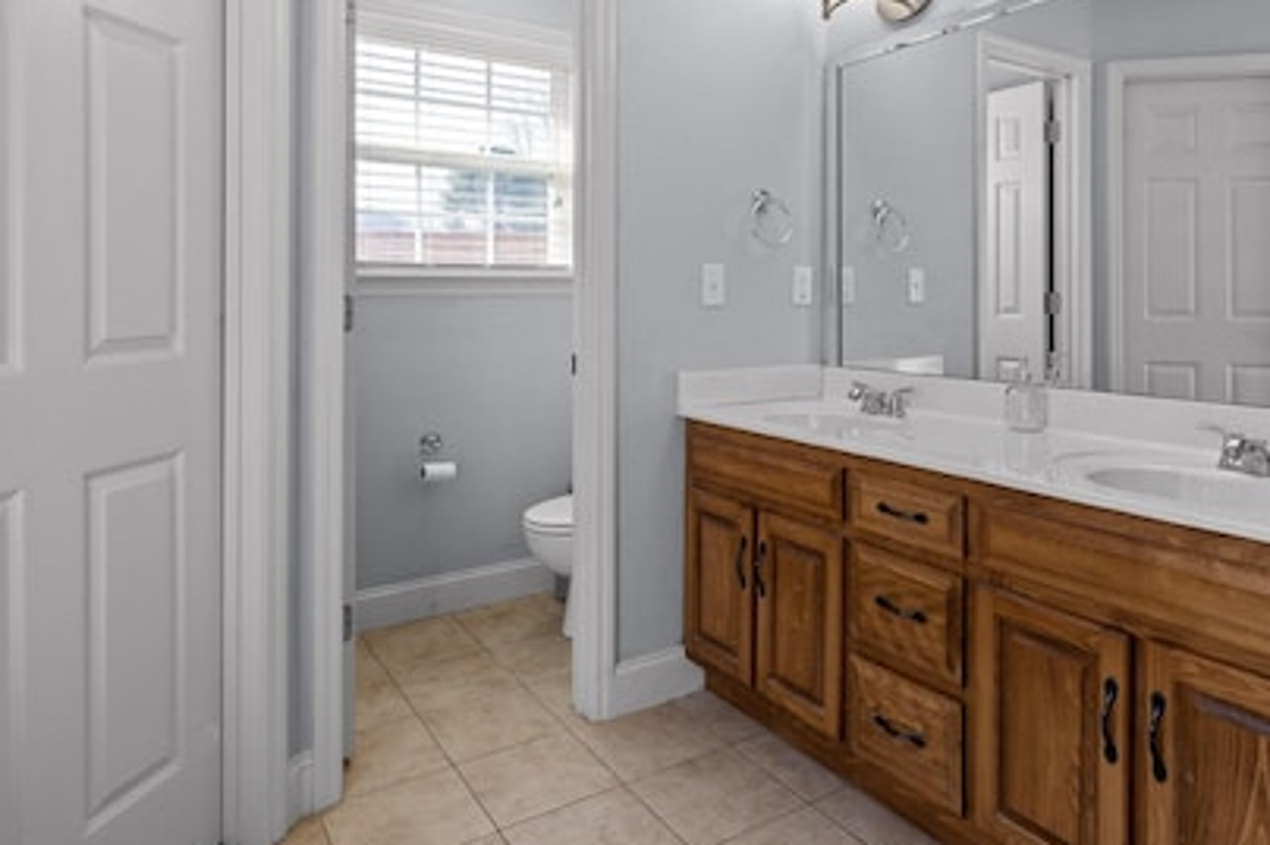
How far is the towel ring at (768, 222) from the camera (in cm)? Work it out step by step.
Edges: (769, 190), (769, 248)
True size: about 17.8 cm
Size in the image = 248 - 190 = 58 px
Focal length: about 870 px
Distance from the camera = focal length * true size / size in the image = 870 * 17.8 / 58 = 267.0 cm
